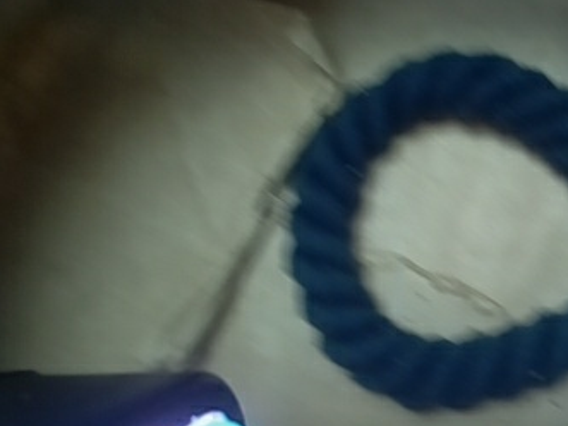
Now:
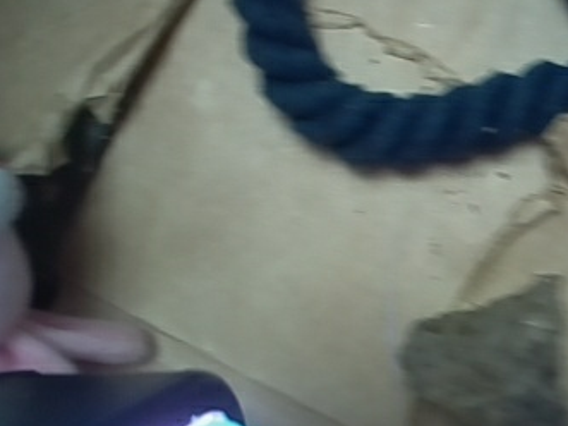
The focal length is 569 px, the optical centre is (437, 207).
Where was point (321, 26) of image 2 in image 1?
[372, 267]
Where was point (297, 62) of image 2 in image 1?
[351, 320]
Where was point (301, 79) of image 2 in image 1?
[355, 335]
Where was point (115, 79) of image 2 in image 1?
[187, 334]
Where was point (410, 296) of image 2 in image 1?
out of view
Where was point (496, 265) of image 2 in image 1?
out of view
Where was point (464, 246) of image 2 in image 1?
out of view
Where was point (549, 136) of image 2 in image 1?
out of view
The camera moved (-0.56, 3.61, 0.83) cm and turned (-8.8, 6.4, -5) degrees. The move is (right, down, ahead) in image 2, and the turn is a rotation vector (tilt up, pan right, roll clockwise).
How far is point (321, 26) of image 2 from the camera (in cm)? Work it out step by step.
Same point in image 1: (372, 267)
Lens distortion: small
Without the rotation = (372, 267) rotated by (8.8, -6.4, 5) degrees = (306, 171)
Disparity in y = 171 - 26 = 145 px
Pixels from centre = 171 - 207 = -36 px
Depth = (focal length × move down - pixels from centre × move ahead) / disparity = (569 × 3.61 - (-36) × 0.83) / 145 = (2054.09 - (-29.88)) / 145 = 2083.97 / 145 = 14.4 cm
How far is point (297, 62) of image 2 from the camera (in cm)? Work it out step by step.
Same point in image 1: (351, 320)
Lens distortion: small
Without the rotation = (351, 320) rotated by (8.8, -6.4, 5) degrees = (281, 222)
Disparity in y = 222 - 62 = 160 px
Pixels from centre = 222 - 207 = 15 px
Depth = (focal length × move down - pixels from centre × move ahead) / disparity = (569 × 3.61 - 15 × 0.83) / 160 = (2054.09 - 12.45) / 160 = 2041.64 / 160 = 12.8 cm
